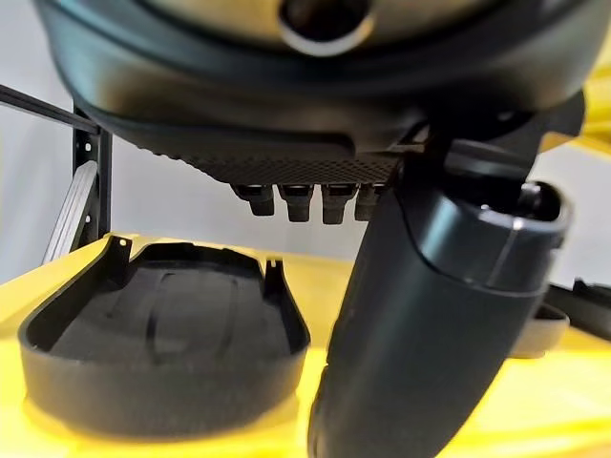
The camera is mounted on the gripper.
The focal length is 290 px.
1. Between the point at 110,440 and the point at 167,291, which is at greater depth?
the point at 167,291
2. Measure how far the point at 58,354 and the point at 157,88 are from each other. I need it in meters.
~0.191 m
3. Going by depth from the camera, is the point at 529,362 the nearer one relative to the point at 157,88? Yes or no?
no
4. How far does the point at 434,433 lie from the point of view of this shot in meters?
~0.064 m
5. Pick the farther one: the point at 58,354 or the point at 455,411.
the point at 58,354
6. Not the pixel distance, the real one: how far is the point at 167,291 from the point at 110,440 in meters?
~0.159 m
